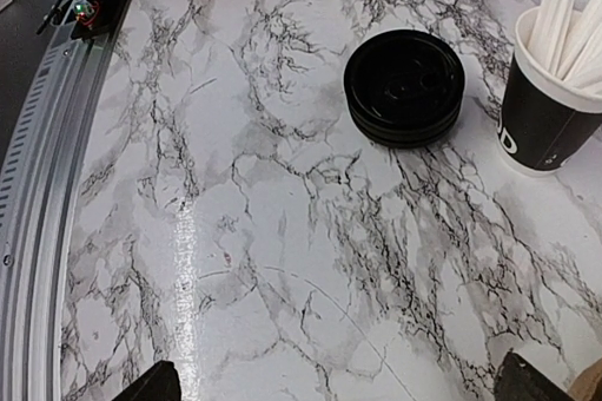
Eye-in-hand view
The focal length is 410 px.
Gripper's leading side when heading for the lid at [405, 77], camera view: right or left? right
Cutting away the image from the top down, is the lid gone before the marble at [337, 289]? yes
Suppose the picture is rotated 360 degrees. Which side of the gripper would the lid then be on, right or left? right
